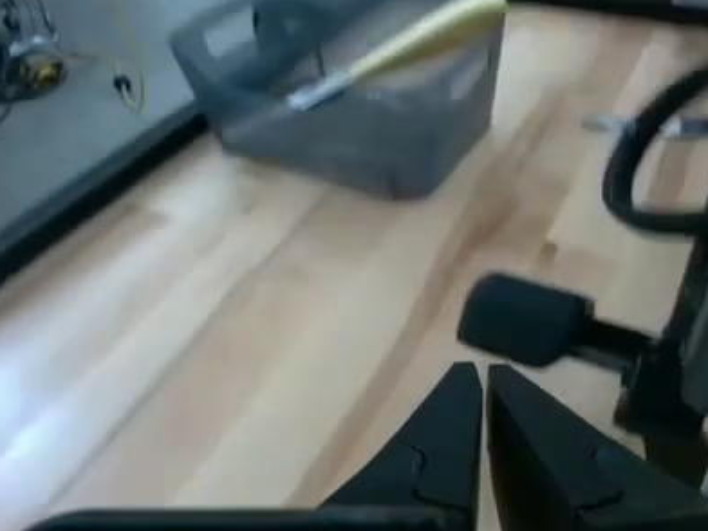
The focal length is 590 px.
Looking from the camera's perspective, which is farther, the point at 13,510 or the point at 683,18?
the point at 683,18

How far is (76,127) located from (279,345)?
7.668 ft

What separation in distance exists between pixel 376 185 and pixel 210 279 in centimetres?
11.4

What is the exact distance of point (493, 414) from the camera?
8.6 cm

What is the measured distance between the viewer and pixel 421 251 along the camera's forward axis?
33.4 cm

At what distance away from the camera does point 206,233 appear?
374 millimetres

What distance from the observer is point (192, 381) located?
29.3cm

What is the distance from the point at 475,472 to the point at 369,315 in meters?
0.242

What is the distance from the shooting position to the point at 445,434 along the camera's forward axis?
0.240 feet

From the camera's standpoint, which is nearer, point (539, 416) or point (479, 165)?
point (539, 416)

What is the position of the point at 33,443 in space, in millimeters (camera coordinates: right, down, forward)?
(-145, 82, 283)

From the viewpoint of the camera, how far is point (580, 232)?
1.072ft

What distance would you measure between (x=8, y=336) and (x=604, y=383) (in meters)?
0.309

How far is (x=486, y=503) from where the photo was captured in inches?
8.83

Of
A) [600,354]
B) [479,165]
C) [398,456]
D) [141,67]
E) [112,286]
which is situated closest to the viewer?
[398,456]

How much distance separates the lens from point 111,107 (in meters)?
2.435

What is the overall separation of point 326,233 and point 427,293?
80 mm

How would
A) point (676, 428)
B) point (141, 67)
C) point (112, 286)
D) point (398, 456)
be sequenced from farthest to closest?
point (141, 67)
point (112, 286)
point (676, 428)
point (398, 456)

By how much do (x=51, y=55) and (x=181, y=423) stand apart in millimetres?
2987

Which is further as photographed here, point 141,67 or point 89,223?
point 141,67

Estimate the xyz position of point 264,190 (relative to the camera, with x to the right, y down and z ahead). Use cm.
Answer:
(-5.7, -4.9, 39.9)

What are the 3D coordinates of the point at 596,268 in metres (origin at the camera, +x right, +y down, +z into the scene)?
(0.132, 0.001, 0.305)

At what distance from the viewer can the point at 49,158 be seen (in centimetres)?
221.4
